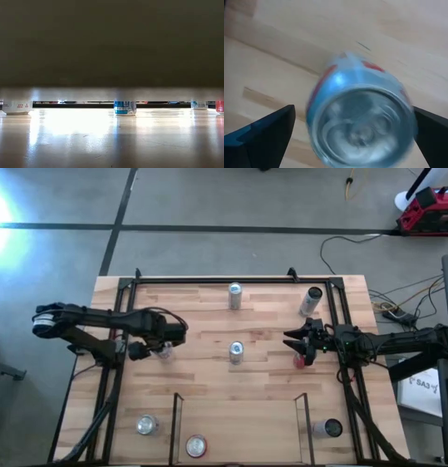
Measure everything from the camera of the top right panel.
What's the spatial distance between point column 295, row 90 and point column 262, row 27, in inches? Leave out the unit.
3.5
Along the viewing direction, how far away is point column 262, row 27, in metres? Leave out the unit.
0.185
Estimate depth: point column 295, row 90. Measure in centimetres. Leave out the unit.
20.5
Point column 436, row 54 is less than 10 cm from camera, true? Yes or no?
No.
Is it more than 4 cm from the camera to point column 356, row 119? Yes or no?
Yes.
